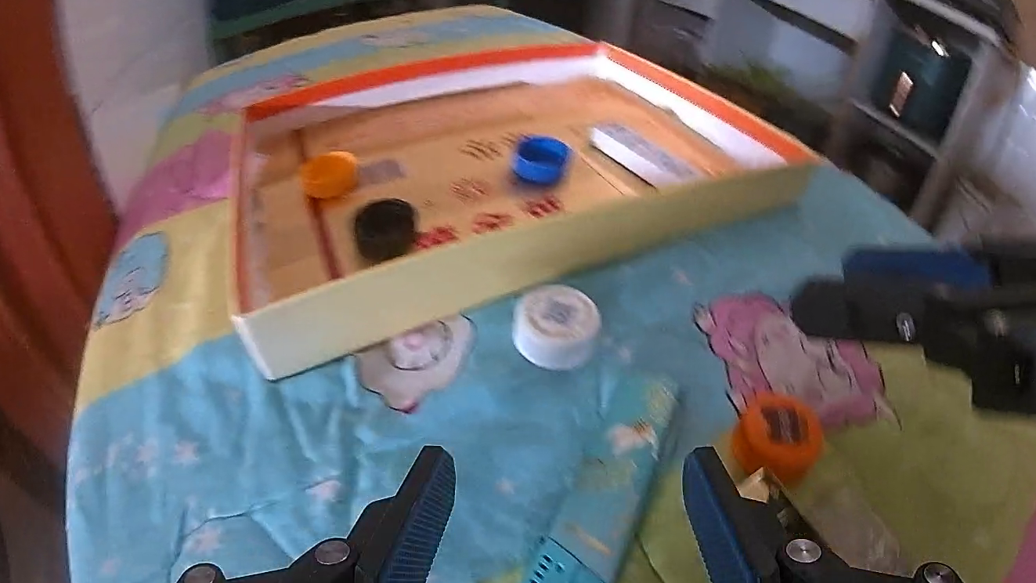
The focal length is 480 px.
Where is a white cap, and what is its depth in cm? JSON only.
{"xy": [557, 325], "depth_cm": 16.5}
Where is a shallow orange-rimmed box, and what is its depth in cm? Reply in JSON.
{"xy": [431, 131], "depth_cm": 28.1}
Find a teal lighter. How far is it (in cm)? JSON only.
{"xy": [570, 580], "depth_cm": 11.0}
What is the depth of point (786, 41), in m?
1.368
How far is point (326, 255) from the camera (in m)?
0.193
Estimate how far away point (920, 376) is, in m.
0.181
